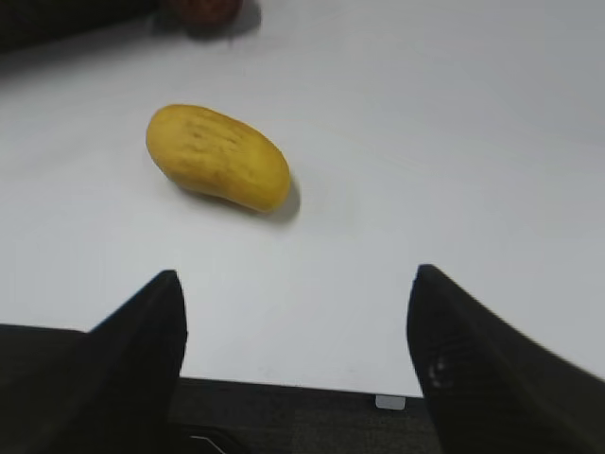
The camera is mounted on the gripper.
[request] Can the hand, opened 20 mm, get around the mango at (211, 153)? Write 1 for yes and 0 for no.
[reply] 0
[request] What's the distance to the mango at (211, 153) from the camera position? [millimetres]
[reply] 316 mm.
